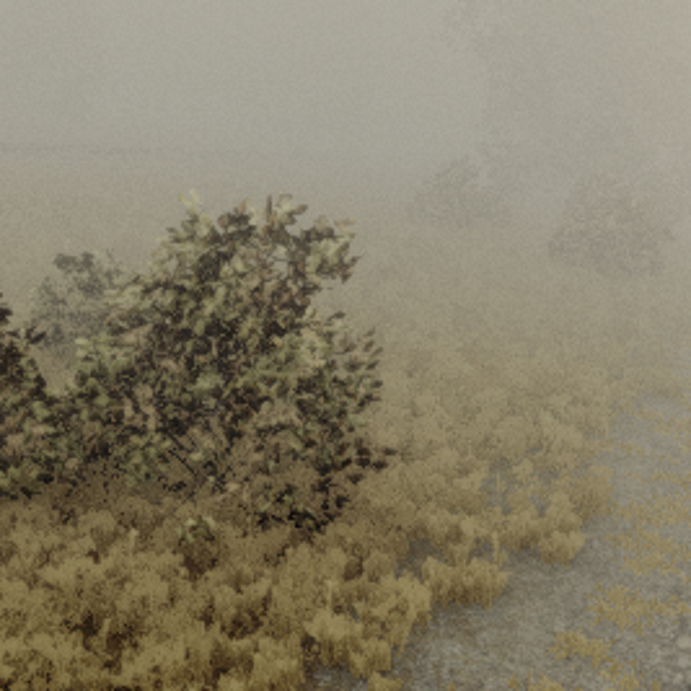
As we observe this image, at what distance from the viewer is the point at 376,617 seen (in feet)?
26.3

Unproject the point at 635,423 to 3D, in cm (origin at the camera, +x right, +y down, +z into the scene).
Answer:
(528, 144, 1460)

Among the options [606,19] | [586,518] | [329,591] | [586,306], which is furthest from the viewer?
[606,19]

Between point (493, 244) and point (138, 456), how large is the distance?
25703 millimetres

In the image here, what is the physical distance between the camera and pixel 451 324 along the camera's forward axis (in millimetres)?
19789

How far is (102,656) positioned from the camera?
24.1ft

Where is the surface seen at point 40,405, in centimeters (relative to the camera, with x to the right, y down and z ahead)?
(-313, 67, 879)

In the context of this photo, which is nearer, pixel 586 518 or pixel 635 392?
pixel 586 518

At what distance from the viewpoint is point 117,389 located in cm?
983

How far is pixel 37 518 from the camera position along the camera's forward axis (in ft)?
29.0

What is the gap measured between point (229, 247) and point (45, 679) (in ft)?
15.1

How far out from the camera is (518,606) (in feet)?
28.0

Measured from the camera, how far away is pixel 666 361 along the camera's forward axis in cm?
1972

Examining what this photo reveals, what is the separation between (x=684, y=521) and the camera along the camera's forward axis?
10.9 metres

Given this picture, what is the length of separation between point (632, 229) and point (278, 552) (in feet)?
80.4

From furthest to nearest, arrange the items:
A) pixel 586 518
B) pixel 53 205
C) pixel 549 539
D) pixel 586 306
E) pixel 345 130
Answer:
1. pixel 345 130
2. pixel 53 205
3. pixel 586 306
4. pixel 586 518
5. pixel 549 539

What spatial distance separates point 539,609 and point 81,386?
550 centimetres

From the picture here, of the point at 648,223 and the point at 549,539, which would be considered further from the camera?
the point at 648,223

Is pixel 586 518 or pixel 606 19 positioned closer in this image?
pixel 586 518
